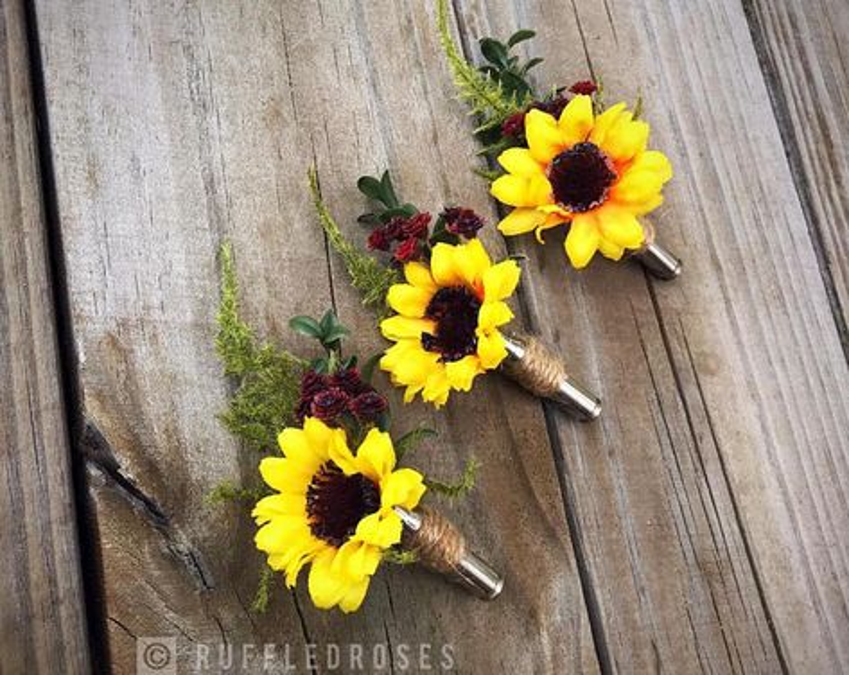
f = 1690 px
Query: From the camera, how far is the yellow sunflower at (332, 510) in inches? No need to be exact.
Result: 19 inches
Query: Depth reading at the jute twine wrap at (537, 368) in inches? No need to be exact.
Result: 21 inches
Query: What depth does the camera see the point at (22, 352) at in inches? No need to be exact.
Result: 20 inches
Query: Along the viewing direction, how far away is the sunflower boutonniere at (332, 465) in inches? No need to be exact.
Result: 19 inches
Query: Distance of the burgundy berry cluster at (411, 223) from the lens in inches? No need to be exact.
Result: 20 inches
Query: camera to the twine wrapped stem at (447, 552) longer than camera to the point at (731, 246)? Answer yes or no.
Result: No
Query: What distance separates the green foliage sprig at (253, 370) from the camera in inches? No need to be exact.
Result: 20 inches
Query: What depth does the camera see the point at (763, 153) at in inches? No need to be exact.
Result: 23 inches
